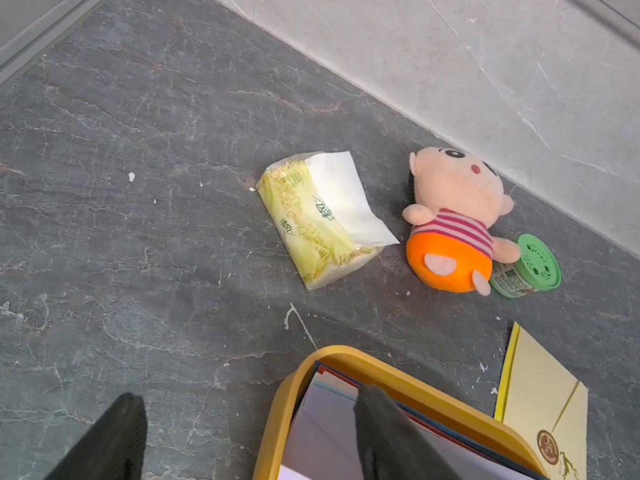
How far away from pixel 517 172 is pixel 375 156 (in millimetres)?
310

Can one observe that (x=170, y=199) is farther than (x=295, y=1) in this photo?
No

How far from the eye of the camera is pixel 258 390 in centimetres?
30.3

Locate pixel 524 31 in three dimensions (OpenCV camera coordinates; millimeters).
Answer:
(266, -263, 511)

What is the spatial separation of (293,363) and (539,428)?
299mm

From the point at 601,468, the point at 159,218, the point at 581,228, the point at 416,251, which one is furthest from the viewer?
the point at 581,228

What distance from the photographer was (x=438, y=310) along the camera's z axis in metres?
0.450

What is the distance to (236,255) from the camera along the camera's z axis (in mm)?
341

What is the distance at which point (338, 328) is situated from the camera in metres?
0.369

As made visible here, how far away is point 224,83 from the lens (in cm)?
42.8

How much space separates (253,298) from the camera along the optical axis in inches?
13.11

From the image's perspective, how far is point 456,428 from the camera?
329mm

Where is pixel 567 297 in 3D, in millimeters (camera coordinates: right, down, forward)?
(348, 75, 590)

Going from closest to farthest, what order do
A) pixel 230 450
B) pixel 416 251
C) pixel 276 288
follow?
1. pixel 230 450
2. pixel 276 288
3. pixel 416 251

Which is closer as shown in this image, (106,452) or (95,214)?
(106,452)

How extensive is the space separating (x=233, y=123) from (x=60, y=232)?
0.229 m

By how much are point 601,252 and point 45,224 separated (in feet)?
2.728

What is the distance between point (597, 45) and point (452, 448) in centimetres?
51.8

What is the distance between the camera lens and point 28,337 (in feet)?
0.741

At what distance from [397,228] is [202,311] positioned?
10.80 inches

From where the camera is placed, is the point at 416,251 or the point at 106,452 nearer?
the point at 106,452

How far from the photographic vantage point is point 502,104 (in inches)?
23.24

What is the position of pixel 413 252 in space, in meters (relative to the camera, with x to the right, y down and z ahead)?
(0.101, 0.012, 0.426)
